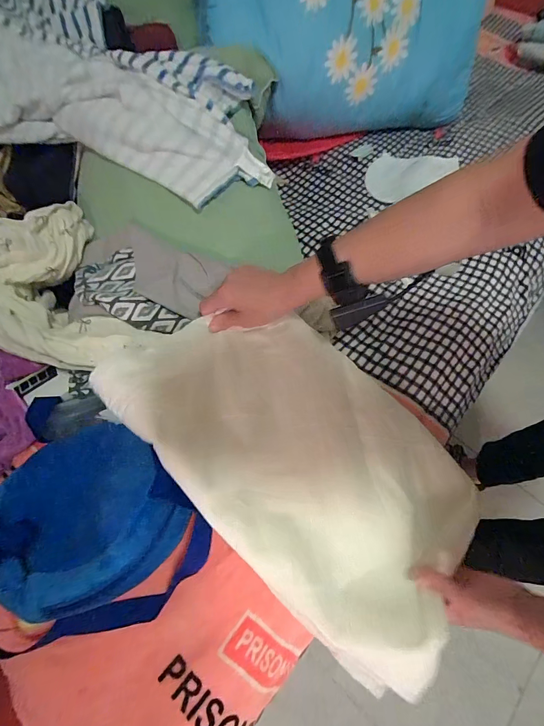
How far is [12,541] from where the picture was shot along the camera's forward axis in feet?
1.187

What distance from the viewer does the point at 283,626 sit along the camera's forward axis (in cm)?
35.8

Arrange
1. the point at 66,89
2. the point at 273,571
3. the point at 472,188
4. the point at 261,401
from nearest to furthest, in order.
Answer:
the point at 472,188, the point at 273,571, the point at 261,401, the point at 66,89

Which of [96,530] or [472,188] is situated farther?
[96,530]

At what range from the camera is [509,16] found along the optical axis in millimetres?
1139

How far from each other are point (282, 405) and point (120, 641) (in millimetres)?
318

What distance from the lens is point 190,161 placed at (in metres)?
0.525

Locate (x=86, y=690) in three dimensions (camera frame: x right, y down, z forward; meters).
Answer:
(-0.197, 0.350, 0.336)

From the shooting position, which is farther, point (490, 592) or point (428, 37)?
point (428, 37)

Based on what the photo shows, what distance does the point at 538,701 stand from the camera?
0.770 m

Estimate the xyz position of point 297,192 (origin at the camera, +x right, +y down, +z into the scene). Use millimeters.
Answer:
(69, -420, 827)

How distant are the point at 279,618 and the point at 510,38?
68.48 inches

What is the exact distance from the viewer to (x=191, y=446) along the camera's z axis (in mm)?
349

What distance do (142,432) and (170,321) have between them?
18.6cm

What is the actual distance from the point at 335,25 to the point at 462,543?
3.258 ft

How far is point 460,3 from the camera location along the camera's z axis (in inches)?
29.18

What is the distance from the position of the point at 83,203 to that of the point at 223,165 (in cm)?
25.9

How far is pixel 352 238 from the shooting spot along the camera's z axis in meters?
0.349

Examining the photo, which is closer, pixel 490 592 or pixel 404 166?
pixel 490 592

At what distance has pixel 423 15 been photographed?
0.724m

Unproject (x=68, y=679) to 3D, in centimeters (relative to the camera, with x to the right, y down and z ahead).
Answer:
(-21.7, 33.9, 33.8)

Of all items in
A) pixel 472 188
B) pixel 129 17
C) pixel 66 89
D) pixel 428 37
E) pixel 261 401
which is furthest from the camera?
pixel 129 17

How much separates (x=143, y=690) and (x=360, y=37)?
1171 millimetres
